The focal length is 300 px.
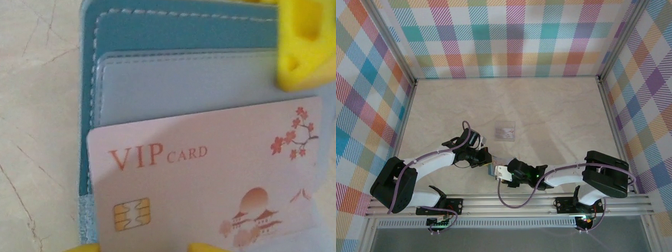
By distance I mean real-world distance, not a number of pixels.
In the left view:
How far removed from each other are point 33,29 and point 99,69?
70mm

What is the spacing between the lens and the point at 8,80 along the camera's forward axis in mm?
112

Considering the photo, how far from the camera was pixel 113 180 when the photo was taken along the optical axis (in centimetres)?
8.4

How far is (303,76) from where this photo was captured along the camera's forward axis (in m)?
0.088

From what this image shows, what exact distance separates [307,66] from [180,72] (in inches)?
1.34

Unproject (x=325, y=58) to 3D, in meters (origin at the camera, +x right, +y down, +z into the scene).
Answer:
(0.038, -0.016, 0.078)

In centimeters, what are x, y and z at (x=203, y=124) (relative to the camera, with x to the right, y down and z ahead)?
(1.1, 0.0, 9.2)

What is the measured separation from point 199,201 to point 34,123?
0.220 ft

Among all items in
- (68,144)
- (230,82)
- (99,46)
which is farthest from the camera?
(68,144)

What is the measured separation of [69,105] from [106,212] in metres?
0.051

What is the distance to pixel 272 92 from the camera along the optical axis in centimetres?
9.9

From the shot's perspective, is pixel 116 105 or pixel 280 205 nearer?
pixel 116 105

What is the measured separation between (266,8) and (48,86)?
8.2cm

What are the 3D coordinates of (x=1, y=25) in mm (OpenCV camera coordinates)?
(-68, -41, 118)

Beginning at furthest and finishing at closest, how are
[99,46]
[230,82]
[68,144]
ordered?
[68,144] > [230,82] > [99,46]

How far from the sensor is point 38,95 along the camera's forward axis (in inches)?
4.51

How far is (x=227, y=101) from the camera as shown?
92mm

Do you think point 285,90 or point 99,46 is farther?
point 285,90

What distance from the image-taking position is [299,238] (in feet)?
0.438

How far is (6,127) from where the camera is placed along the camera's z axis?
0.106m

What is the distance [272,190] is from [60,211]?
0.080 meters

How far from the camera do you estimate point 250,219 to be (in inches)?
4.59
